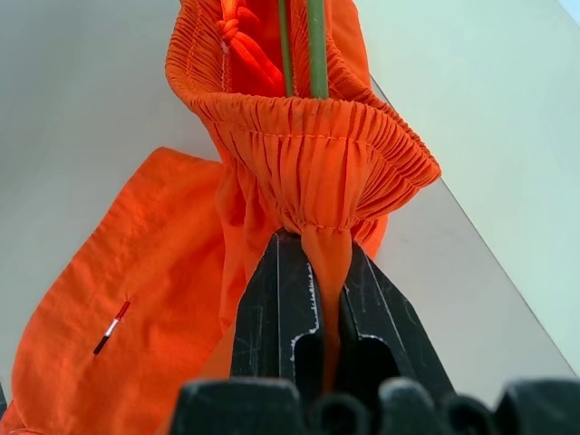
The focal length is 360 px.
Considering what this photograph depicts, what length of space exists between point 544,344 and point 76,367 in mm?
393

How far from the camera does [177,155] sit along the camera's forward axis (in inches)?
10.84

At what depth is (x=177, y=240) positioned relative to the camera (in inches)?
9.92

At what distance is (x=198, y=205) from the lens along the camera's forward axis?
0.263 m

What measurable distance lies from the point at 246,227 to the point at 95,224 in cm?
18.3

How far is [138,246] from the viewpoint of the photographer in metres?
0.247

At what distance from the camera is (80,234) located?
256 millimetres

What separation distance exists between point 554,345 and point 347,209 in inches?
15.00

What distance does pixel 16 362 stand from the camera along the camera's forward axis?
21.0 cm

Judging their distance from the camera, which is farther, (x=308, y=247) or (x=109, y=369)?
(x=109, y=369)

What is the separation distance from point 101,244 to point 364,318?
0.232 m

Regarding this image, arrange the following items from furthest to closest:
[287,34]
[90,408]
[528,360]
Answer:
[528,360]
[90,408]
[287,34]

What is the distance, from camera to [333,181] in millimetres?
71

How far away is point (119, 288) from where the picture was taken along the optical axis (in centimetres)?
23.5

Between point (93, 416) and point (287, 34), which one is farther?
point (93, 416)

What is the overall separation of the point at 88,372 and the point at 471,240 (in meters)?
0.352

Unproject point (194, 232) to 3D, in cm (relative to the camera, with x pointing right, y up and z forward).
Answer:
(-6.5, -1.1, 25.6)

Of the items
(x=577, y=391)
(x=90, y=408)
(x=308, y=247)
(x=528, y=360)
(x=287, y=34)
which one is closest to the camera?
(x=577, y=391)

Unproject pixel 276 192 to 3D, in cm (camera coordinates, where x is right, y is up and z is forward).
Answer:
(-0.2, 0.5, 7.8)

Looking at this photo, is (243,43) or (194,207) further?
(194,207)

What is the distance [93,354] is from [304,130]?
216 mm

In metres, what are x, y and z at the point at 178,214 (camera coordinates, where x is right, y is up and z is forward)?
(-0.078, 0.002, 0.260)

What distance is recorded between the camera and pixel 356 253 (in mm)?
74
